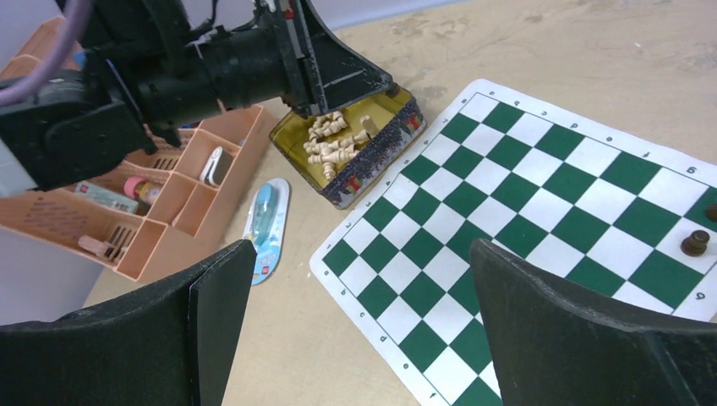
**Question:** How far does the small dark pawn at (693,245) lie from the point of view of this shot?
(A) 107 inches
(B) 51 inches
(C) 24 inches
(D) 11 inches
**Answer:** (D) 11 inches

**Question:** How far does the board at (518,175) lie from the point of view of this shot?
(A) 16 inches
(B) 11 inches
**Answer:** (A) 16 inches

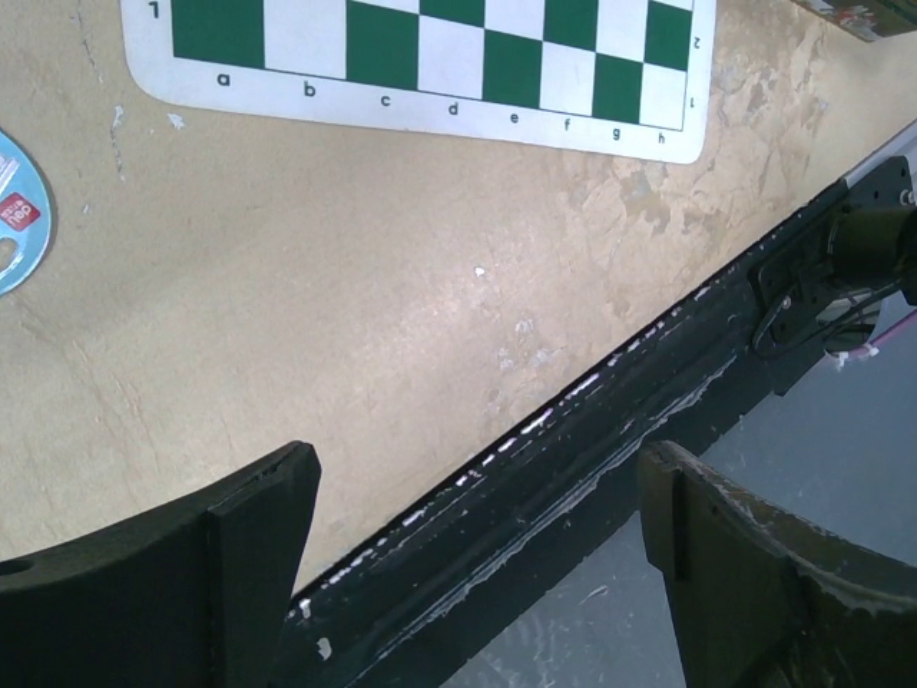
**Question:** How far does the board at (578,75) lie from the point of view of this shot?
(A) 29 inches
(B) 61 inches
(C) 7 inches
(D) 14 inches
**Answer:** (D) 14 inches

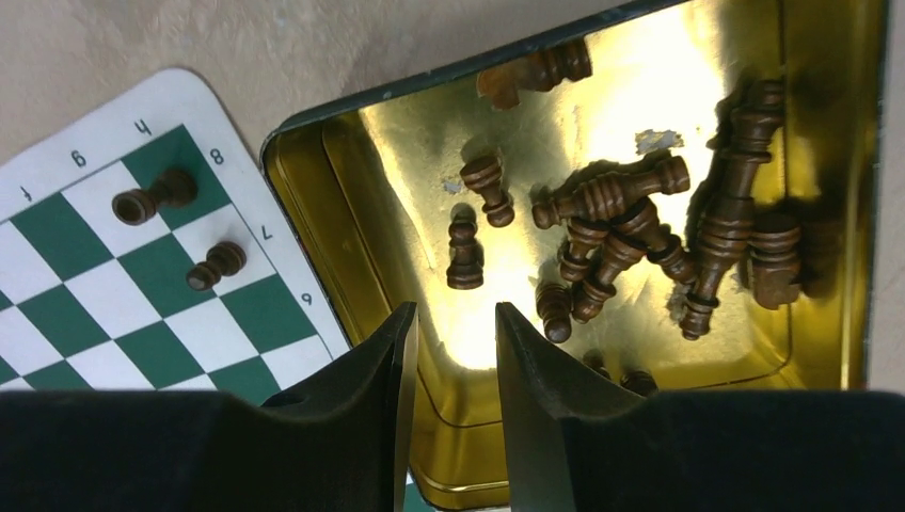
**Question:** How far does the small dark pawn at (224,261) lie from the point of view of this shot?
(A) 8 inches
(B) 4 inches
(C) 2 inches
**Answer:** (A) 8 inches

